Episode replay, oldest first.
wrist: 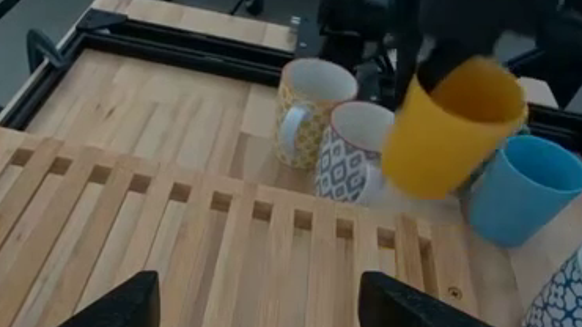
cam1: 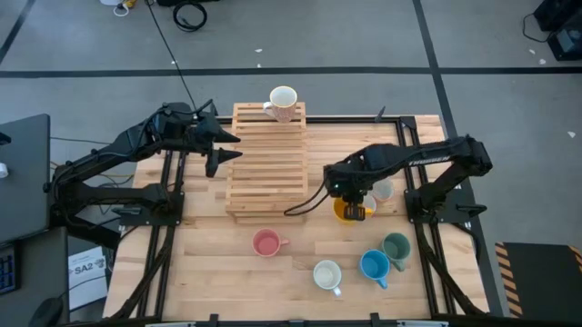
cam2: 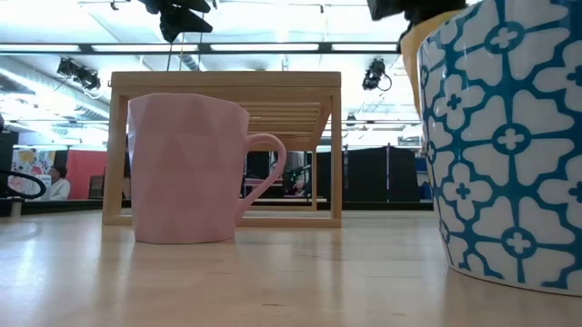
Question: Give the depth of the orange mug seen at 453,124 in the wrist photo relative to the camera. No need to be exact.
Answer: About 395 mm.

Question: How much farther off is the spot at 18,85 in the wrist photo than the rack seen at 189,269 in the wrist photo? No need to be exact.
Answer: About 1595 mm.

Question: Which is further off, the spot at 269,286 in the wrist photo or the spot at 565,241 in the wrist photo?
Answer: The spot at 565,241 in the wrist photo.

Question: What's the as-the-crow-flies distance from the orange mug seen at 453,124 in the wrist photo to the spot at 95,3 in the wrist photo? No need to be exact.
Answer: About 640 mm.

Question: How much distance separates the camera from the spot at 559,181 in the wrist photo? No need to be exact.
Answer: About 585 mm.

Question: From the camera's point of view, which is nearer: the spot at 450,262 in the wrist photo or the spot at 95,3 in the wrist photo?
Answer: The spot at 450,262 in the wrist photo.

